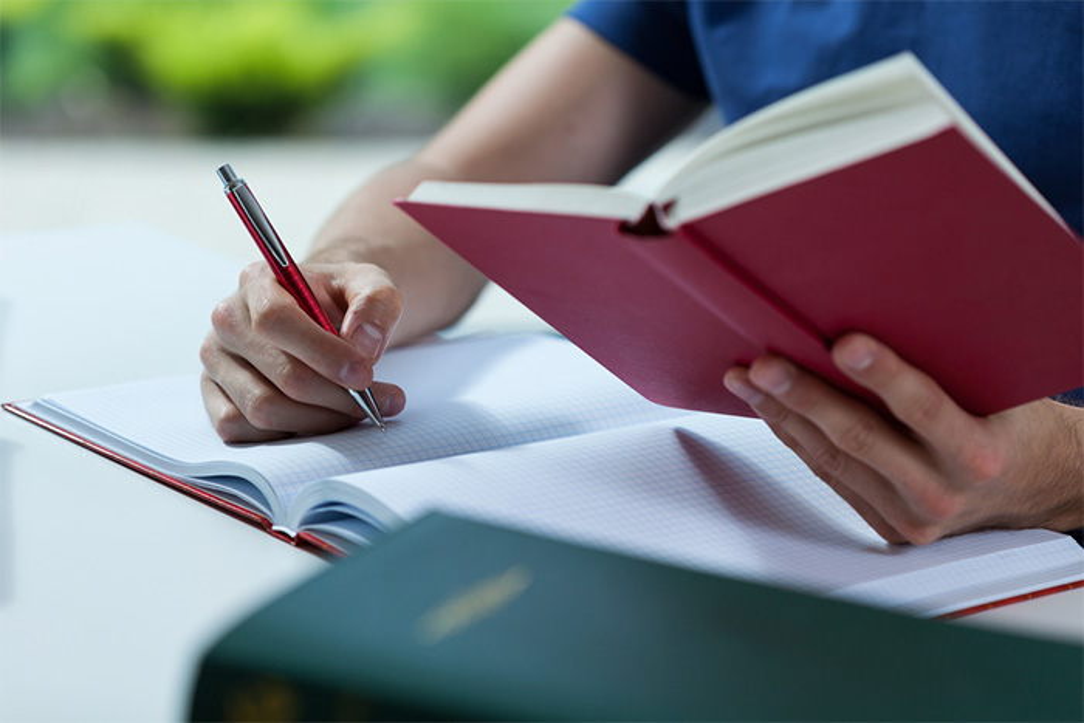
* **straight-line distance pixel <521, 505> to pixel <614, 30> (inches):** 23
* **closest to lens, pixel <521, 505> or pixel <614, 30>:** pixel <521, 505>
* **estimated depth of the red pen located at <287, 270> (inches):** 32
* **closer: pixel <837, 107> or pixel <3, 531>:** pixel <837, 107>
* **line length the red pen located at <287, 270> to pixel <3, 531> (inches):** 7
